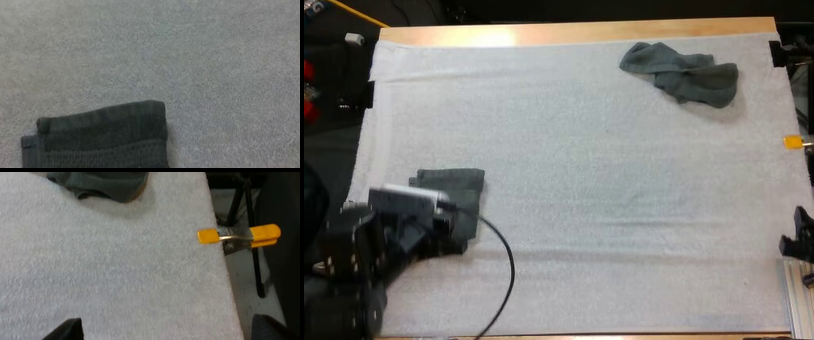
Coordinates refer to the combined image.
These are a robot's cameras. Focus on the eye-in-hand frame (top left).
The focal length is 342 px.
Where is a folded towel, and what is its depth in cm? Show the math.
Location: (102, 161)
Edges: (22, 159), (167, 159)
Size in pixels = 167 - 22 = 145 px
True size ≈ 11.8 cm
Distance from the camera = focal length · true size / size in pixels = 342 · 11.8 / 145 = 27.8 cm
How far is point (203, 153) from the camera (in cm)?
30.4
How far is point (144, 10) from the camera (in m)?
0.361
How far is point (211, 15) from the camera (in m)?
0.365
